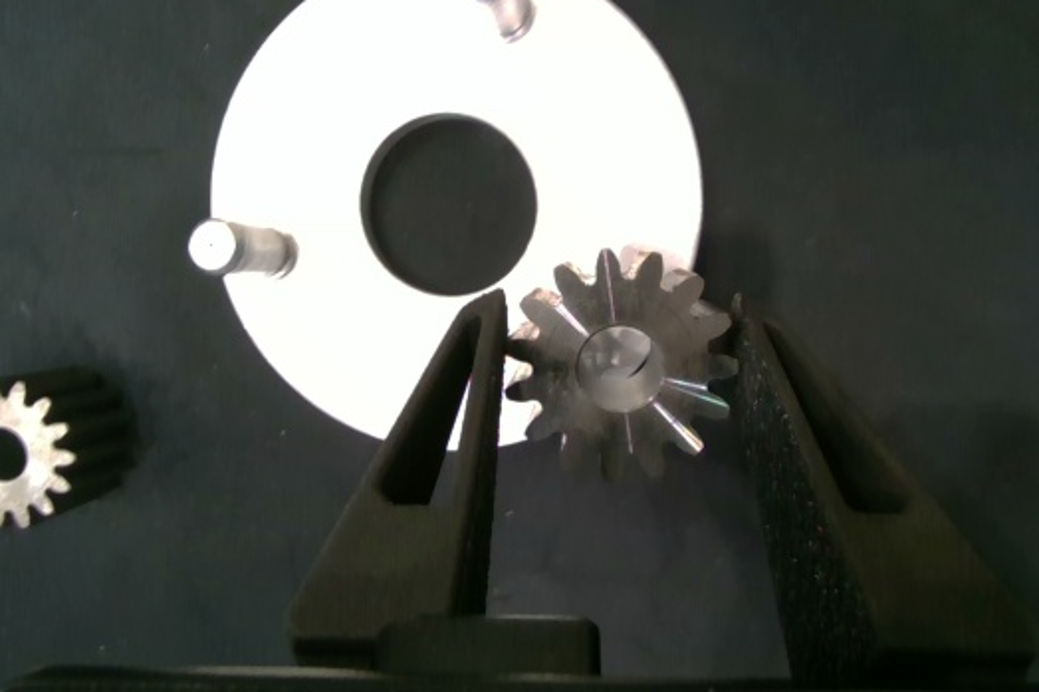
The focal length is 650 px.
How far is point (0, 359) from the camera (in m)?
0.196
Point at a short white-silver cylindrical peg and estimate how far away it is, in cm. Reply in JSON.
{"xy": [230, 246], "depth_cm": 15.7}
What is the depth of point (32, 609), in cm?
20.2
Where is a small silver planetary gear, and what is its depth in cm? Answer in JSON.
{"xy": [36, 453], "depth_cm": 17.2}
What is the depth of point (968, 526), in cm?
18.4
